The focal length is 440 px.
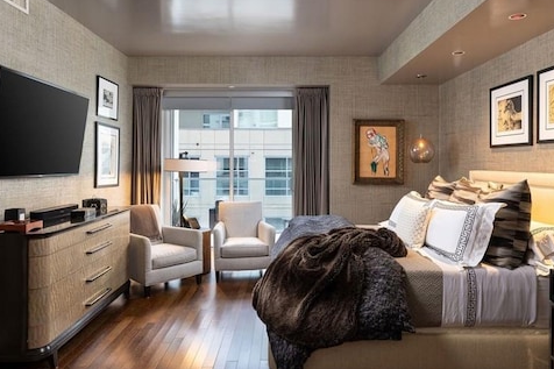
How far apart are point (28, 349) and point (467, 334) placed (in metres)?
2.77

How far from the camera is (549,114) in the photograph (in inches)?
132

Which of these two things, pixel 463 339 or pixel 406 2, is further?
pixel 406 2

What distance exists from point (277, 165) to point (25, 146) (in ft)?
11.4

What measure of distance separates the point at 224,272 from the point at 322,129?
88.5 inches

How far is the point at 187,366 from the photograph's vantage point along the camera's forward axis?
2985mm

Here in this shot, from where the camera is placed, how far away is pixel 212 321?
12.4 feet

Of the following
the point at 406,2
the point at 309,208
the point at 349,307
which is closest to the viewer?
the point at 349,307

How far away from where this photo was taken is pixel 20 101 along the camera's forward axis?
320 centimetres

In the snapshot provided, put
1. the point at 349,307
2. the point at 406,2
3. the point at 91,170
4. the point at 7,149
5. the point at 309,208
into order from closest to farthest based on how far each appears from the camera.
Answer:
1. the point at 349,307
2. the point at 7,149
3. the point at 406,2
4. the point at 91,170
5. the point at 309,208

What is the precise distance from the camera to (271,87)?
19.4 feet

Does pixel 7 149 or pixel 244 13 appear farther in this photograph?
pixel 244 13

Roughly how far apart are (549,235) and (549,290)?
0.44 metres

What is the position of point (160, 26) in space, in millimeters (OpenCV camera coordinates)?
(-1200, -1629, 4447)

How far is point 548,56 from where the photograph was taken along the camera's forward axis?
3357mm

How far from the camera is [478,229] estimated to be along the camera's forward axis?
287 centimetres

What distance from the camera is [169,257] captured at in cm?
458

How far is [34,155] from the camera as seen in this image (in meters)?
3.47

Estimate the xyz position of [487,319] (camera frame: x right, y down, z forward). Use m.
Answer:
(1.30, 0.83, 2.69)

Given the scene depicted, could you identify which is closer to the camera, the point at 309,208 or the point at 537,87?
the point at 537,87

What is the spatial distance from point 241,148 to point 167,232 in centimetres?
175

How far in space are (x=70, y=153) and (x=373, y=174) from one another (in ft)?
11.7

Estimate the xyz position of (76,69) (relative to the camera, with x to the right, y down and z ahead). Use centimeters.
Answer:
(-200, -115, 436)
